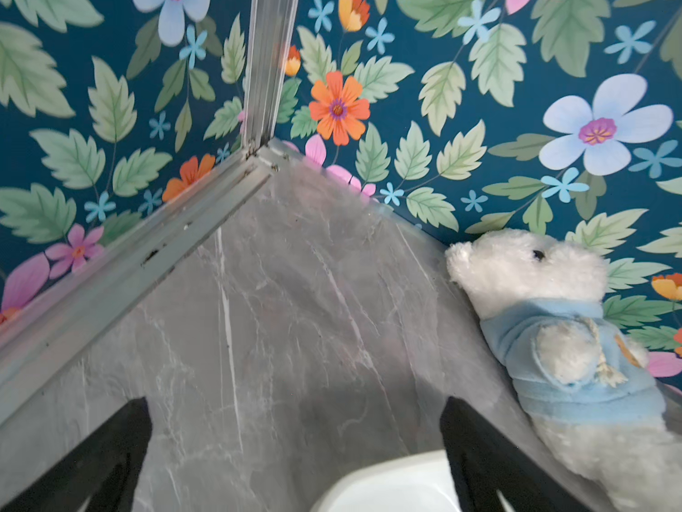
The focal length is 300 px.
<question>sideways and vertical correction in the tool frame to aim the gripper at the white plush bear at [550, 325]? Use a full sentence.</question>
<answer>The alignment correction needed for the white plush bear at [550, 325] in the gripper's frame is 7.4 in right and 2.7 in down.</answer>
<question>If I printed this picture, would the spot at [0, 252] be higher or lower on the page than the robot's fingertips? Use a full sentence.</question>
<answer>The spot at [0, 252] is higher in the picture.</answer>
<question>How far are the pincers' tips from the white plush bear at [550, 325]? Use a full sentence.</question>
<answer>From the end effector fingertips to the white plush bear at [550, 325] it is 9.1 in.</answer>
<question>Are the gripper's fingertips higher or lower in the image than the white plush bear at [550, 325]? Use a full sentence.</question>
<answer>The gripper's fingertips are lower in the image.</answer>
